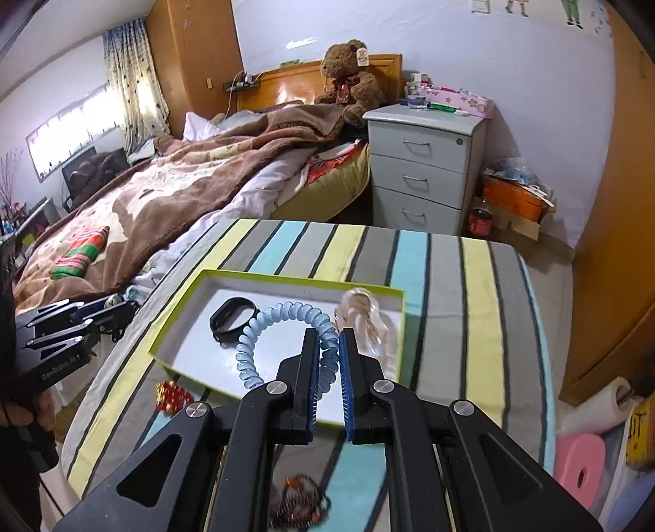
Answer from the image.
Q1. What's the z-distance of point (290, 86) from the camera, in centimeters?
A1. 143.6 cm.

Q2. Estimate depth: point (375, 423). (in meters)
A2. 0.062 m.

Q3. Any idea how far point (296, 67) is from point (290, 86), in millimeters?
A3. 154 mm.

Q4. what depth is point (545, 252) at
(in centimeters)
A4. 96.5 cm.

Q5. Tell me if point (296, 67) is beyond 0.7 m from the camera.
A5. Yes.

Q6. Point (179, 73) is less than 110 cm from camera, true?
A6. No.

